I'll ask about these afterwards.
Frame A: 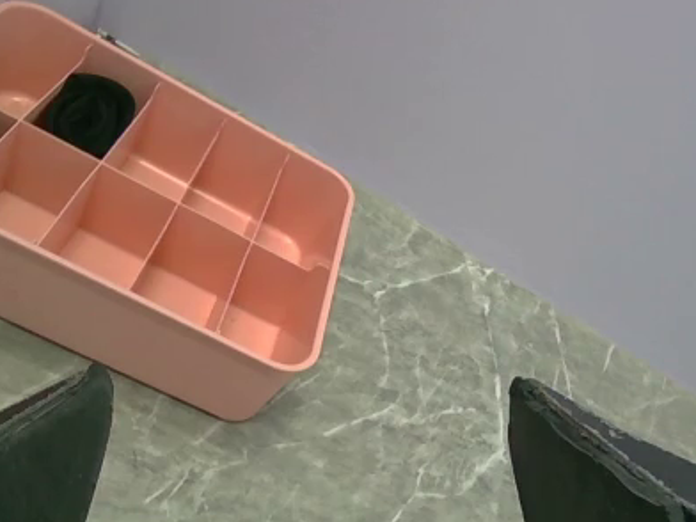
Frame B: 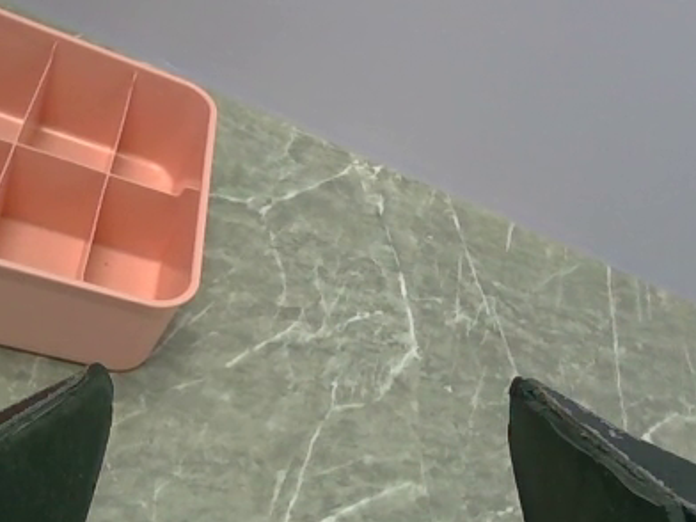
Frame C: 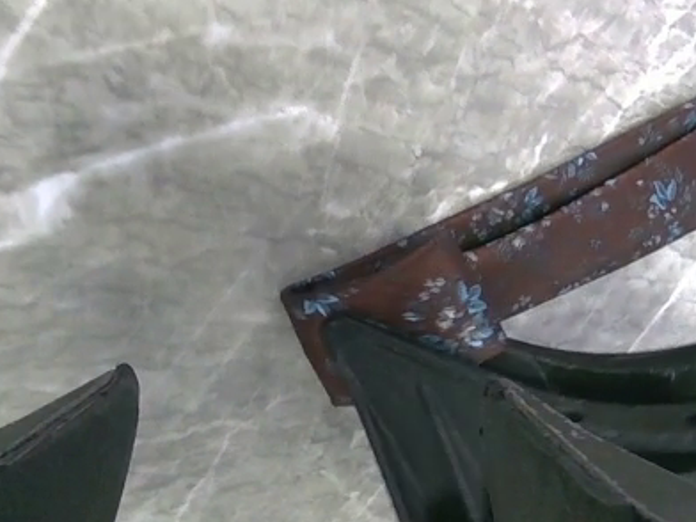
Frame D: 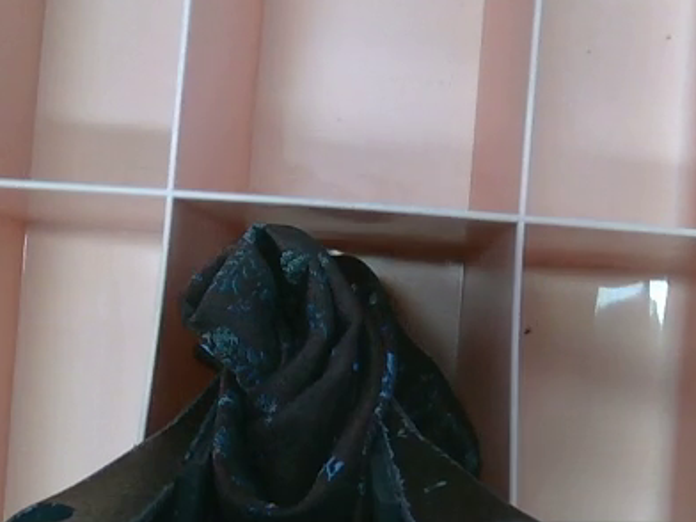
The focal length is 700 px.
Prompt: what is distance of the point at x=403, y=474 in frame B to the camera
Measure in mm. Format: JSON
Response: {"estimate_mm": 496}

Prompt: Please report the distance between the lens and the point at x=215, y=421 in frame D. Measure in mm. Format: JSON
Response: {"estimate_mm": 109}

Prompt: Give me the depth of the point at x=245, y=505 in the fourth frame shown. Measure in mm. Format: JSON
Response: {"estimate_mm": 92}

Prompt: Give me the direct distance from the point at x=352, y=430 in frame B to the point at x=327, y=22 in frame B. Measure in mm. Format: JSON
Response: {"estimate_mm": 398}

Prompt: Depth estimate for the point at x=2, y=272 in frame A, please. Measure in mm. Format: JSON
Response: {"estimate_mm": 407}

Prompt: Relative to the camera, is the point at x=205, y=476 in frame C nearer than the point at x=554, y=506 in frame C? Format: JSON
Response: {"estimate": false}

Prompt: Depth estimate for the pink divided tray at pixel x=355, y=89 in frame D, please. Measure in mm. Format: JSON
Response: {"estimate_mm": 188}

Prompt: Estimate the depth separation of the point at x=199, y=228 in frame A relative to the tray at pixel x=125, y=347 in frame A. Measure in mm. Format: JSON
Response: {"estimate_mm": 73}

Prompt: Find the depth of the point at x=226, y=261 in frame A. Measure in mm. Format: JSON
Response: {"estimate_mm": 523}

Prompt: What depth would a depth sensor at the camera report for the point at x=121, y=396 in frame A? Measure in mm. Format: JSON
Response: {"estimate_mm": 448}

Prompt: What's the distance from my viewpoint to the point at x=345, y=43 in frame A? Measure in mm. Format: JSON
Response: {"estimate_mm": 705}

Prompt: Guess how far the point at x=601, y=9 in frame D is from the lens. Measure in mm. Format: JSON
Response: {"estimate_mm": 186}

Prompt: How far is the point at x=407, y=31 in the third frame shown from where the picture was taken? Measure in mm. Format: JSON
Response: {"estimate_mm": 233}

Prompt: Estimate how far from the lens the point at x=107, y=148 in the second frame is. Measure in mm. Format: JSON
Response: {"estimate_mm": 573}

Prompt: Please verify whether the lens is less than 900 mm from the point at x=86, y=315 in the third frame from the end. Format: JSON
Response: {"estimate": true}

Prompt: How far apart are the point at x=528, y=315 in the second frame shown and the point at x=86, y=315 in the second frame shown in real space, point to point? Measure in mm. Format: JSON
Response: {"estimate_mm": 466}

